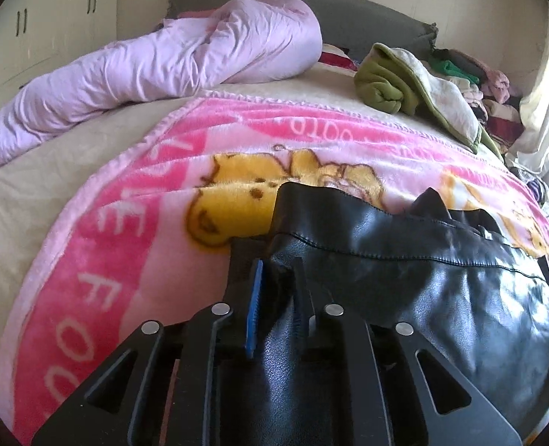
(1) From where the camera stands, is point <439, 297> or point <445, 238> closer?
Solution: point <439, 297>
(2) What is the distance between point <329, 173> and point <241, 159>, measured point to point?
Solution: about 0.102 metres
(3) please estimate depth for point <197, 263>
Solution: about 0.160 metres
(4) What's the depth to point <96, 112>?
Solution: about 0.360 metres
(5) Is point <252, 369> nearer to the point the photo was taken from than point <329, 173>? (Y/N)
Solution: Y
